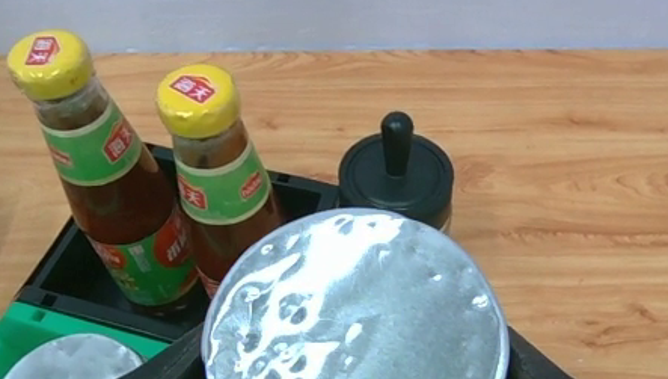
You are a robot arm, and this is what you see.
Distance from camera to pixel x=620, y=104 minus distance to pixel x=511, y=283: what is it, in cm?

10.1

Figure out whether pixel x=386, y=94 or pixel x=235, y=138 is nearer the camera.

pixel x=235, y=138

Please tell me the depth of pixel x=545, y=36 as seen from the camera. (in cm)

56.3

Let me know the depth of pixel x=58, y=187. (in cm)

49.8

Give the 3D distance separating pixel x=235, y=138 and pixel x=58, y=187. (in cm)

27.2

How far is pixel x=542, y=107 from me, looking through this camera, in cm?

52.5

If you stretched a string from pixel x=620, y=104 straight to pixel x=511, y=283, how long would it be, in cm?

20.2

